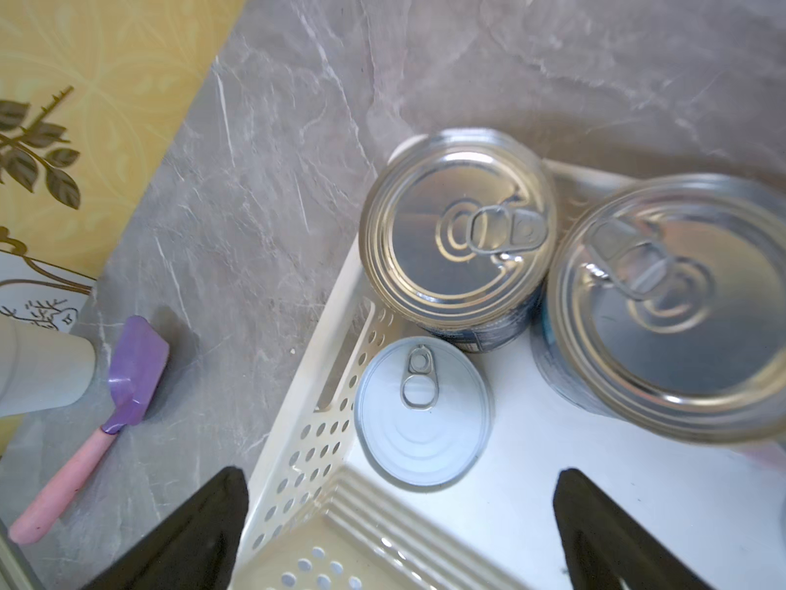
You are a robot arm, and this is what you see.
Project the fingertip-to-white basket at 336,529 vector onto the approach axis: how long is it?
81 mm
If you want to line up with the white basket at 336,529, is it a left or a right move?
Left
